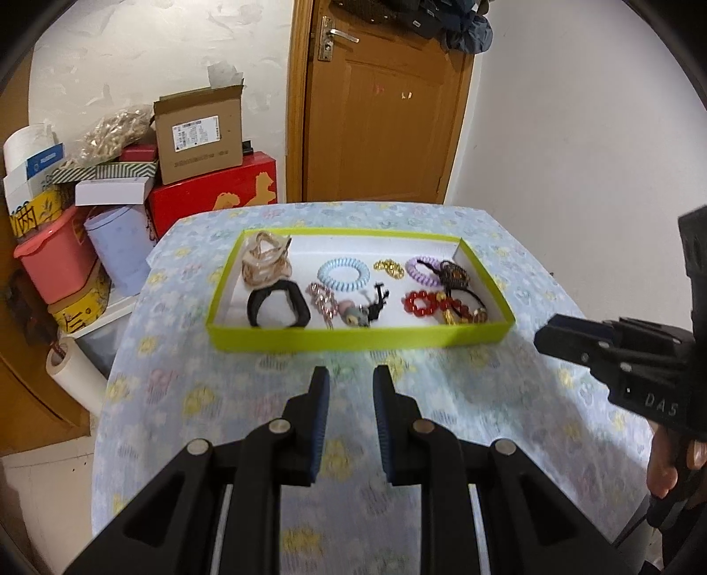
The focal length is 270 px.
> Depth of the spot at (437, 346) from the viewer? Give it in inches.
9.2 in, roughly.
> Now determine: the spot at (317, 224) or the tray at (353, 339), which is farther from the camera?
That's the spot at (317, 224).
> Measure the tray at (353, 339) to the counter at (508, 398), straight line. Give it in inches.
About 5.9 in.
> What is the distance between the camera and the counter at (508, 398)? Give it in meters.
0.200 m from the camera.
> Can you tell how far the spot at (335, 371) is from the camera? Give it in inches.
The camera is 8.4 in from the spot at (335, 371).
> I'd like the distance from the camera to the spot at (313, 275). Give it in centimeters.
29.5 cm, roughly.
